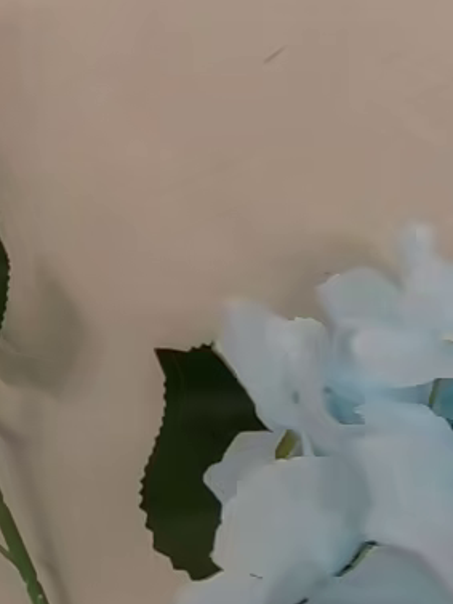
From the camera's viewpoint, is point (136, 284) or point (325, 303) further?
point (136, 284)

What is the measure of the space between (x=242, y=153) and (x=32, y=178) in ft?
0.273

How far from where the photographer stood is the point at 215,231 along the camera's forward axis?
22.0 cm

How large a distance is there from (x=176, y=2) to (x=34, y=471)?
182 millimetres

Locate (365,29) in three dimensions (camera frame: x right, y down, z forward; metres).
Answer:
(0.043, -0.084, 0.203)

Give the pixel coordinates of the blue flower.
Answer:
[413,449]

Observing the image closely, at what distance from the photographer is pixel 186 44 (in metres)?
0.222

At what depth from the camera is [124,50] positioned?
229mm

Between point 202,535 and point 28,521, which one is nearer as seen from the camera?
point 202,535

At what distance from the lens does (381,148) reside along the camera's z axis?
202mm

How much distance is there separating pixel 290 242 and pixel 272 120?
40 millimetres

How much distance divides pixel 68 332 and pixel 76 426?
0.121ft

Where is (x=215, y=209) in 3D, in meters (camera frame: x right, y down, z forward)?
(-0.004, -0.031, 0.220)

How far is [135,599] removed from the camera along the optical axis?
0.236m

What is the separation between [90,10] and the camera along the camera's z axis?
0.233 m

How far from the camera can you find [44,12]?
239 mm

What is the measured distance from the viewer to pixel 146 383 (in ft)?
0.758

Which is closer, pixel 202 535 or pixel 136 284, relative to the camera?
pixel 202 535
